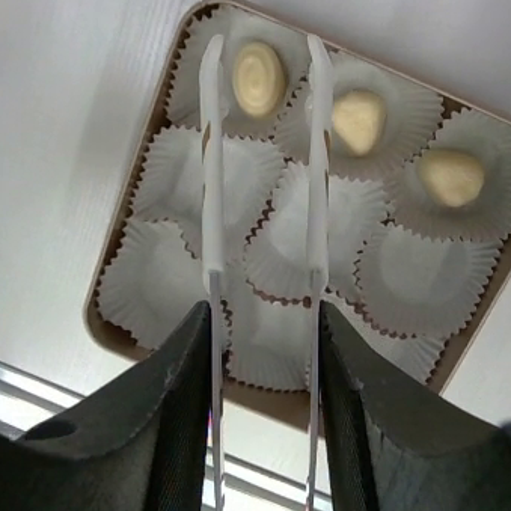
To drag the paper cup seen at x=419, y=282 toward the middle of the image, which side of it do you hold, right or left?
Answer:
left
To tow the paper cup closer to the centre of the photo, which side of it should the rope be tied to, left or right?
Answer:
left
